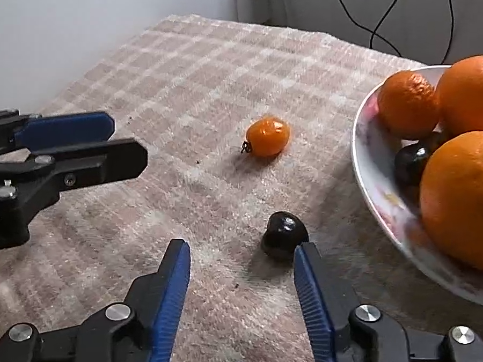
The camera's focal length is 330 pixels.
Q: I'd like the distance from the camera to the small oval orange tomato-like fruit near (268, 136). Use millimeters. Format: JSON
A: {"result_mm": 207}
Q: What depth would a depth sensor at the camera report for the beige-and-pink checked cloth near (182, 79) (millimeters)? Format: JSON
A: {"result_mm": 305}
Q: Straight-line distance, the small oval orange tomato-like fruit near (268, 136) to the white oval dish near (365, 149) (millimeters)? Format: JSON
A: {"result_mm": 64}
